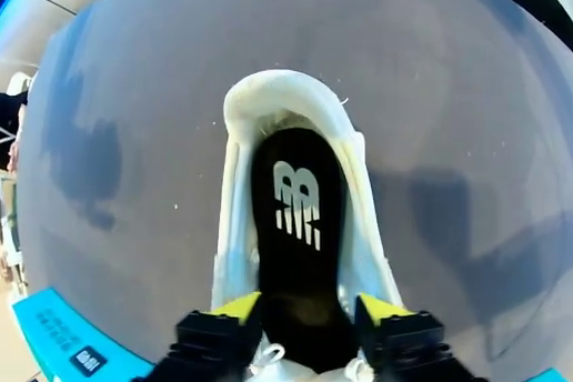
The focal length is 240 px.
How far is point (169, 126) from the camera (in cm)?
19.5
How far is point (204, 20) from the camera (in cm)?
18.2
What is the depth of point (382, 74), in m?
0.180
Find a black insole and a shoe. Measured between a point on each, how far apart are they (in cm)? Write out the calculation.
Black insole: at (297, 177), depth ≈ 14.5 cm
Shoe: at (299, 241), depth ≈ 15.4 cm
Offset across the image ≈ 4.2 cm
Depth offset = 15.4 − 14.5 = 0.9 cm
Total distance = √(offset across the image² + depth offset²) = √(4.2² + 0.9²) = 4.3 cm
